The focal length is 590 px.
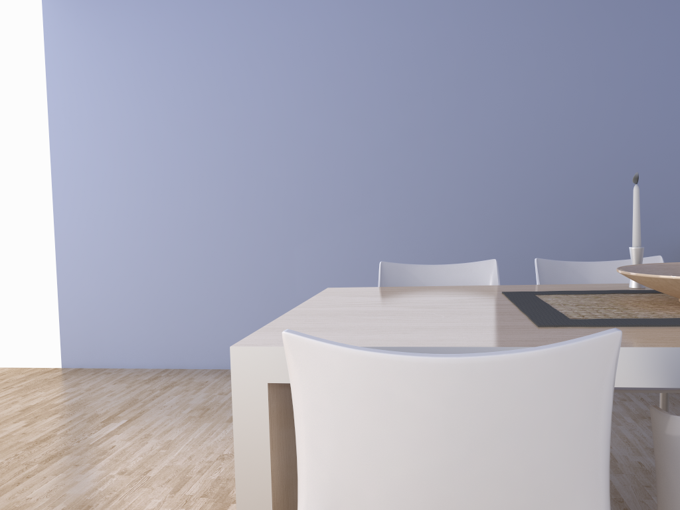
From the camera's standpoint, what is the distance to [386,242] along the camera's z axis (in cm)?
373

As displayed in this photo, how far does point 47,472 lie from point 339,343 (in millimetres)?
2073

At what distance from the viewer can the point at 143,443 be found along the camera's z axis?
2599 millimetres

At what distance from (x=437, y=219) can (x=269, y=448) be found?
2762 mm

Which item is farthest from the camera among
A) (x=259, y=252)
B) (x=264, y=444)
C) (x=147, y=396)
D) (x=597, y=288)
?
(x=259, y=252)

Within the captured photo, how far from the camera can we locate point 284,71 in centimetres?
377

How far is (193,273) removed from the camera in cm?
394

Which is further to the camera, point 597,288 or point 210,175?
point 210,175

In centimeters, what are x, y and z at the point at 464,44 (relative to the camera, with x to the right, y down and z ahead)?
(76, -128, 359)

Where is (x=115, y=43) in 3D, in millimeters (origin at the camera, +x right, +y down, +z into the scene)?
(-1505, -1417, 3944)

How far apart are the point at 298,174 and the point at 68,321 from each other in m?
1.92

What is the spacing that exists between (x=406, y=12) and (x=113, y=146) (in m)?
2.11

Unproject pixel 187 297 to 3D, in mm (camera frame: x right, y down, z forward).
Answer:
(-1024, 283, 3958)

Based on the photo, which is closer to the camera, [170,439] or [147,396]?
[170,439]

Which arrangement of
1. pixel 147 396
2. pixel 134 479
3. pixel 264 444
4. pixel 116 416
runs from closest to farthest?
pixel 264 444 < pixel 134 479 < pixel 116 416 < pixel 147 396

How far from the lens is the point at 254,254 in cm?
387

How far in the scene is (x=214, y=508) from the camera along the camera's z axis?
1.98m

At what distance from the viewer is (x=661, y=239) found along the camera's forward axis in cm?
347

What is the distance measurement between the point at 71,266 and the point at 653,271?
12.1ft

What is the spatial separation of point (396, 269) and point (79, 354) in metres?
2.82

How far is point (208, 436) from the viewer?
2.67 meters

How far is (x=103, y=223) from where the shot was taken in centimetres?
403

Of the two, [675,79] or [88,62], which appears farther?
[88,62]
